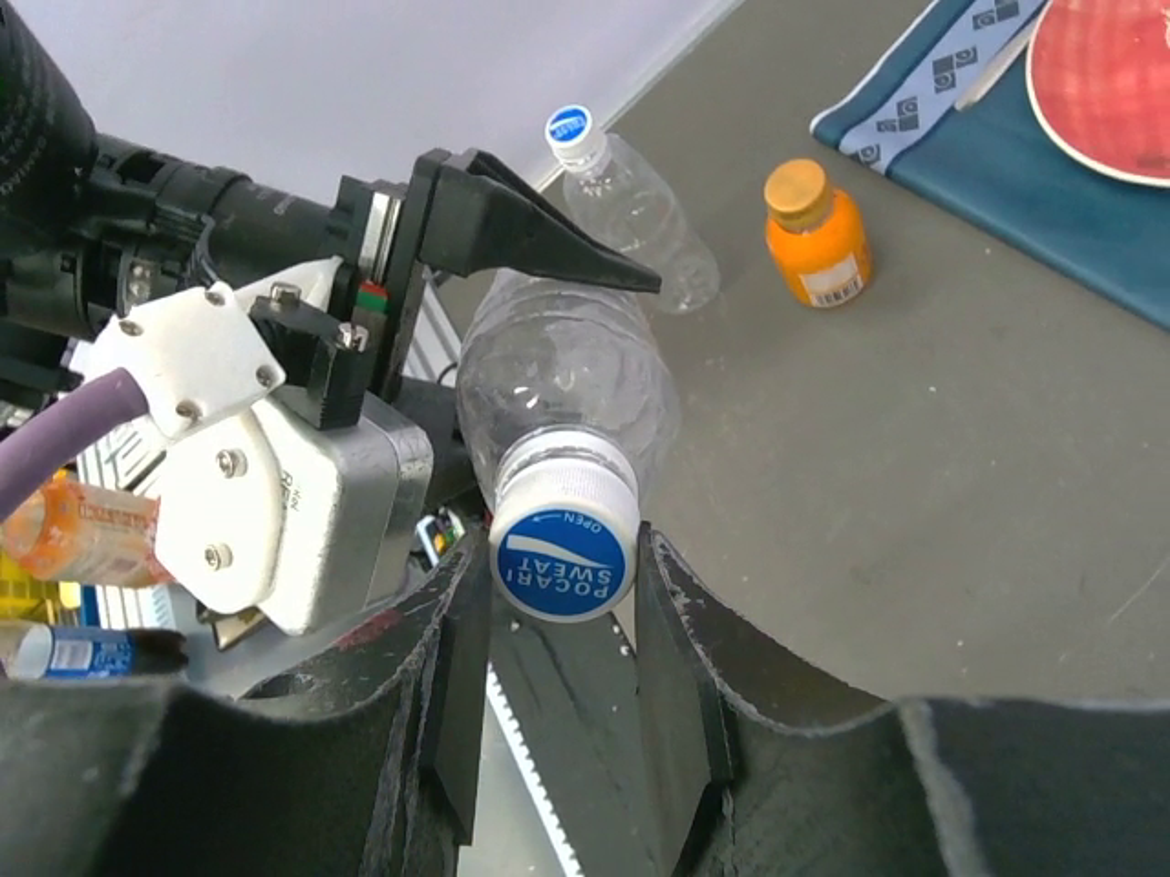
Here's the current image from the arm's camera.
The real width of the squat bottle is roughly 6.2 centimeters.
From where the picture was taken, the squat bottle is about 47.2 centimeters away.
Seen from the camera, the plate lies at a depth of 47.2 centimeters.
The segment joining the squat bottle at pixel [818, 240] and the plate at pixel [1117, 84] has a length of 22.7 centimeters.
